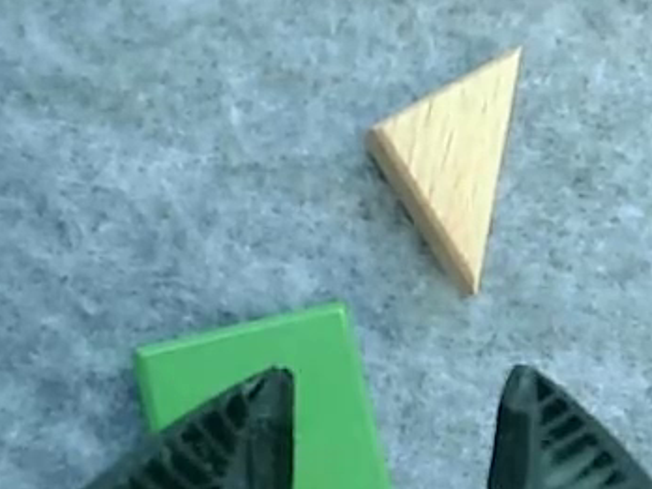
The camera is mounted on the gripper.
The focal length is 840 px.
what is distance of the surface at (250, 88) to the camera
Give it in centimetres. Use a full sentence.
Relative to the camera, the surface at (250, 88) sits at a depth of 15.4 cm.
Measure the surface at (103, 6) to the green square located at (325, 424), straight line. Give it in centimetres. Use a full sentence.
The segment joining the surface at (103, 6) and the green square located at (325, 424) has a length of 8.3 cm.
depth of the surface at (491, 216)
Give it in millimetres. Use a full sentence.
The camera sees the surface at (491, 216) at a depth of 159 mm.
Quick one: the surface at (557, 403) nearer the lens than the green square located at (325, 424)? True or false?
true
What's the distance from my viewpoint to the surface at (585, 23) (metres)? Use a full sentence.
The surface at (585, 23) lies at roughly 0.171 m from the camera.
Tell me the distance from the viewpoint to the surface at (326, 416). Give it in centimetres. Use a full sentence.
The surface at (326, 416) has a depth from the camera of 13.8 cm.
